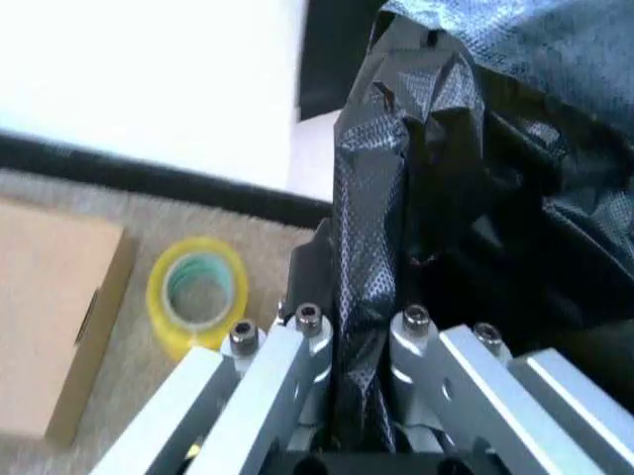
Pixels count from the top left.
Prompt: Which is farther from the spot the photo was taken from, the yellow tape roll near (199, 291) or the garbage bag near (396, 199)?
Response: The yellow tape roll is the more distant one.

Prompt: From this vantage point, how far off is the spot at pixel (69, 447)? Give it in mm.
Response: It's 329mm away.

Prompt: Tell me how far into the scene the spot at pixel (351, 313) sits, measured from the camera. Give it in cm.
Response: It's roughly 9.6cm from the lens.

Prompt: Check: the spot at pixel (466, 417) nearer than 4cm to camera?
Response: no

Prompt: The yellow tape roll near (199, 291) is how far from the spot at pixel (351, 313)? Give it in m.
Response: Around 0.388m.

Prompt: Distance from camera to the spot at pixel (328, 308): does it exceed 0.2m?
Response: no

